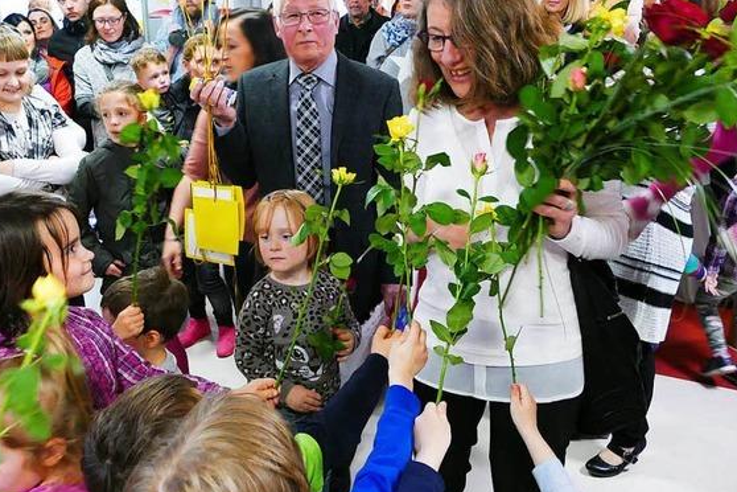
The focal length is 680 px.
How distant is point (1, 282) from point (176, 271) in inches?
41.5

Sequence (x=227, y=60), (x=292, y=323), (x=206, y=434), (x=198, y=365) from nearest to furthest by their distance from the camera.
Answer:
(x=206, y=434) < (x=292, y=323) < (x=227, y=60) < (x=198, y=365)

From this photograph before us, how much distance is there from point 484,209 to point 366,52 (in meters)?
3.79

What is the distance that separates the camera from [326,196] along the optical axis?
2.04 meters

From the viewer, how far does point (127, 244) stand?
9.12 ft

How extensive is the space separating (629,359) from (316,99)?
44.8 inches

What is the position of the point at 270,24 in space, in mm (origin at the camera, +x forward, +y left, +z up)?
(2617, 379, 853)

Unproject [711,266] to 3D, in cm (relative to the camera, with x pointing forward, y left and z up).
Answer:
(282, -143, -9)

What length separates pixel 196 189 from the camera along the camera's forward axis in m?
1.83

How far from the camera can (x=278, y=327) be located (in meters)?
1.84

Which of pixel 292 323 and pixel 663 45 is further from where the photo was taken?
pixel 292 323

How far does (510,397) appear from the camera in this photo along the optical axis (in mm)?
1304

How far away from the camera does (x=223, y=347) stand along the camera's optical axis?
3152mm

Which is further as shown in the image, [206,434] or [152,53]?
[152,53]

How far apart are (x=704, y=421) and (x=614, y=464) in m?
0.56

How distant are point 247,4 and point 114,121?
15.6 feet

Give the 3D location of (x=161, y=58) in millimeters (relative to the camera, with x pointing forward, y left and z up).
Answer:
(3141, 953, 862)

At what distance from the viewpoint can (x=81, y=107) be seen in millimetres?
3861

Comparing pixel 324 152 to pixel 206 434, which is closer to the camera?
pixel 206 434

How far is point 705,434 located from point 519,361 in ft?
5.20

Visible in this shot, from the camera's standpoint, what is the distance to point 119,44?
388 cm

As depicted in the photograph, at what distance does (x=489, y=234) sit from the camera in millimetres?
1293

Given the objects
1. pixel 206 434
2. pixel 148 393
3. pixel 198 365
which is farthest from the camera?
pixel 198 365
